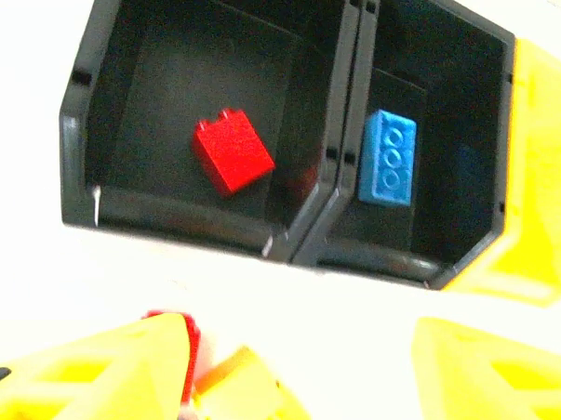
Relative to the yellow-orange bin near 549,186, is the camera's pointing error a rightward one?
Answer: No
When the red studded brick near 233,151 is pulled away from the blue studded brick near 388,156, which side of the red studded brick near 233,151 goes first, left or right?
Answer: Left
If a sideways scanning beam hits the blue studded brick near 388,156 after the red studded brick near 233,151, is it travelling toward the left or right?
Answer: Right
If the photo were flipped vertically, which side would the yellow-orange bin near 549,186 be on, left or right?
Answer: Right
